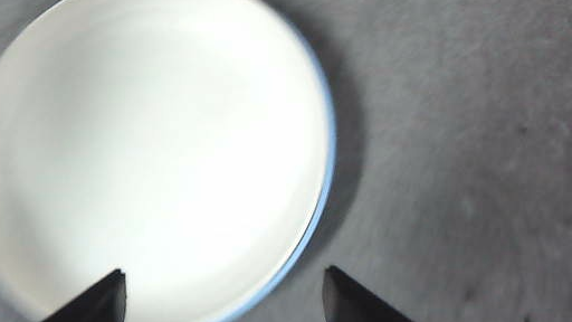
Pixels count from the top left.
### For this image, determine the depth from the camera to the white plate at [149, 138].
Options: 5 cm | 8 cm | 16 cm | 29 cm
29 cm

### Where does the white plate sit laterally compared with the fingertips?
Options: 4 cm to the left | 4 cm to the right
4 cm to the left

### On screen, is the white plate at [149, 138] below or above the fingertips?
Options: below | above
above

